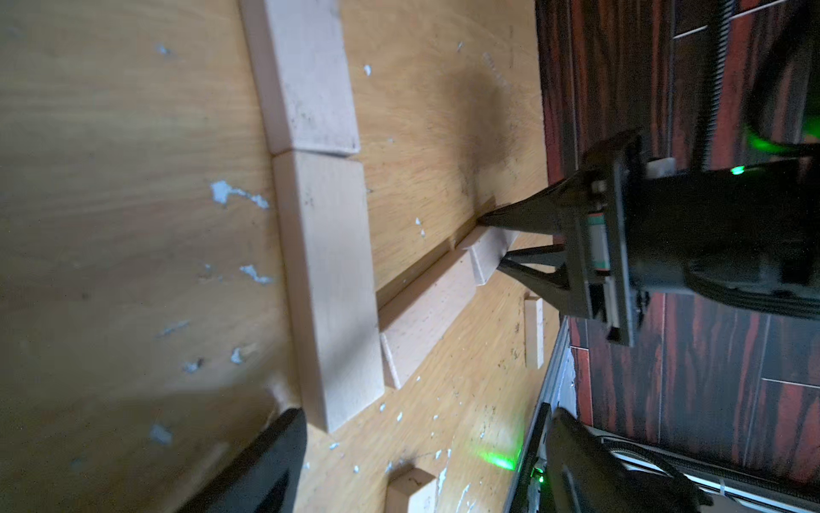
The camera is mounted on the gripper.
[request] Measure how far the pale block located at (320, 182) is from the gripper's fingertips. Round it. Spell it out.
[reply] eight centimetres
